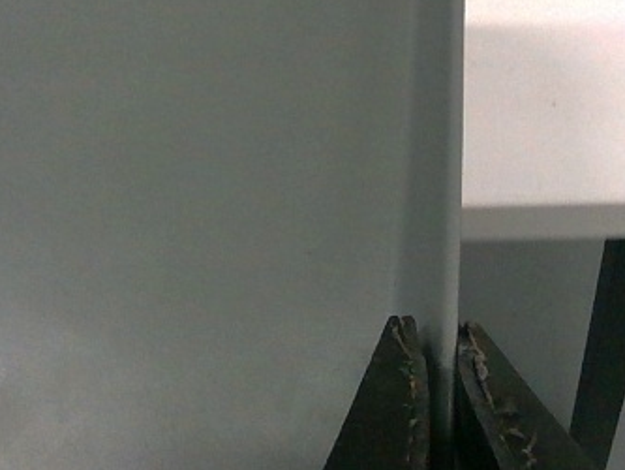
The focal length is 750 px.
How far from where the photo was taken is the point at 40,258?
0.405ft

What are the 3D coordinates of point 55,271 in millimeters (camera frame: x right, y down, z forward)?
(-41, 6, 122)

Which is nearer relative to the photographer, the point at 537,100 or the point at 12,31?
the point at 12,31

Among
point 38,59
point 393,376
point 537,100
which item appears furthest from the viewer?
point 537,100

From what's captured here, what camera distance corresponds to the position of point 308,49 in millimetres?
136

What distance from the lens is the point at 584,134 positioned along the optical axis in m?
0.209

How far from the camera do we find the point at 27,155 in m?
0.133

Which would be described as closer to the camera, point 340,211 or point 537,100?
point 340,211

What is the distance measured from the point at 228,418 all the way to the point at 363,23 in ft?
0.243

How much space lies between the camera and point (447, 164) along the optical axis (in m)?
0.107

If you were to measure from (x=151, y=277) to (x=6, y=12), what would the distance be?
0.222ft

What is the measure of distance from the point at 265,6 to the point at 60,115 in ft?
0.141

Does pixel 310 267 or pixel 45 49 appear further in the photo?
pixel 45 49

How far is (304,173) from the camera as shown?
0.411 ft

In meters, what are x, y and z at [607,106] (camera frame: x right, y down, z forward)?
(0.086, -0.038, 0.212)

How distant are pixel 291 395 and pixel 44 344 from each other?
0.127ft

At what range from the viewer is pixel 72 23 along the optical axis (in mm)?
145

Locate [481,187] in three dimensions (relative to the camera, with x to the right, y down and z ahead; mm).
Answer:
(47, -13, 204)

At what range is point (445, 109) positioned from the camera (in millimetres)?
111

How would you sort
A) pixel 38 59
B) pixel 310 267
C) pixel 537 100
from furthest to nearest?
pixel 537 100, pixel 38 59, pixel 310 267

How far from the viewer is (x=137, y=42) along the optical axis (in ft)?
0.464

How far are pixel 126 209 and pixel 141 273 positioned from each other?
0.040 ft

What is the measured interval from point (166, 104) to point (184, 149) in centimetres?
1.1
